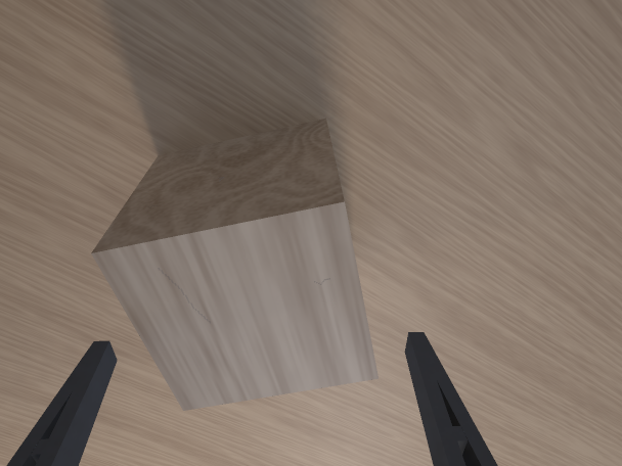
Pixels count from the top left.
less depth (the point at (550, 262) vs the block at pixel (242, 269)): block at pixel (242, 269)
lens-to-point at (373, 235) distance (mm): 165
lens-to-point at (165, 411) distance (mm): 216
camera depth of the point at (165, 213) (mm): 106
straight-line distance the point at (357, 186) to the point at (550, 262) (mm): 87
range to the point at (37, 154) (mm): 143
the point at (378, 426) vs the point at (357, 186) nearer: point at (357, 186)
